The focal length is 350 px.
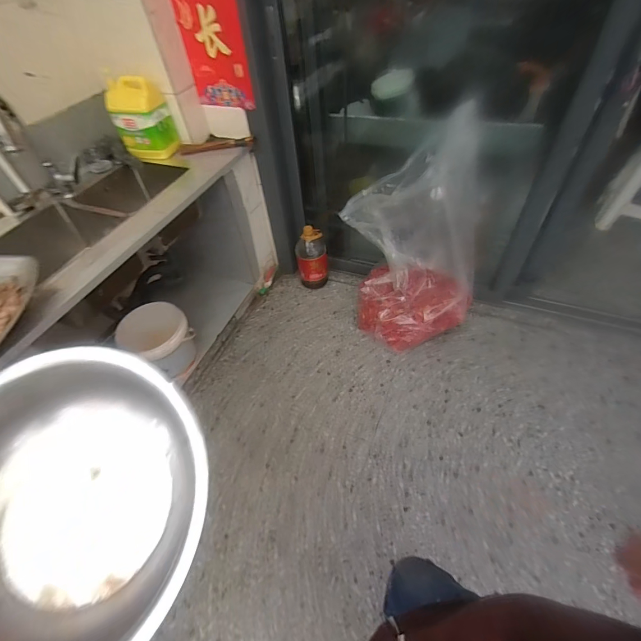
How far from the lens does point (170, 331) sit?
4.684ft

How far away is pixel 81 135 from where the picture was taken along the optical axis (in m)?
1.397

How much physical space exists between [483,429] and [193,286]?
1.449m

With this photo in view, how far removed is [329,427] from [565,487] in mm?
885

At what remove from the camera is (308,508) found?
1.230 metres

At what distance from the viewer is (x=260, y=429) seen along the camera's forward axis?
1.443 meters

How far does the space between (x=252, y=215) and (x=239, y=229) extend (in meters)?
0.146

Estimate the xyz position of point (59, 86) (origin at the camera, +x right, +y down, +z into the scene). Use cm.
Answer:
(-101.3, -90.7, 134.0)

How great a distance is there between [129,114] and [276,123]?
1.918 ft

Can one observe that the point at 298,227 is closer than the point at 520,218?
No

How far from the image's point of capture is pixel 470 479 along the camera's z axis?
1.271 meters

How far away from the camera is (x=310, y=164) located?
1780 mm

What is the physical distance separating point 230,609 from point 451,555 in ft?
2.340

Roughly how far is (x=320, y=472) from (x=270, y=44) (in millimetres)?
1652

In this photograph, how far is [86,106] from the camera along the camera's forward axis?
53.58 inches

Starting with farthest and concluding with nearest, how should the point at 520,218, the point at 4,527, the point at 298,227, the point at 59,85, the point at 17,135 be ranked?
the point at 298,227 → the point at 520,218 → the point at 59,85 → the point at 17,135 → the point at 4,527

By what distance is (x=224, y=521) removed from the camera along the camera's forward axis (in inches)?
47.83

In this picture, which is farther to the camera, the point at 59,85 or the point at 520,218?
the point at 520,218

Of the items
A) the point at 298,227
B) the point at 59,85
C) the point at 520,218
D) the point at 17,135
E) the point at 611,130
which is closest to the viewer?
the point at 17,135

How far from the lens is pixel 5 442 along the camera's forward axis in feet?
1.454

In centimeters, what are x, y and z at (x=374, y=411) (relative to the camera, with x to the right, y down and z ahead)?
(22.6, 38.3, 145.7)

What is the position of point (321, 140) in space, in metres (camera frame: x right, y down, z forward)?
(0.007, -0.847, 1.625)
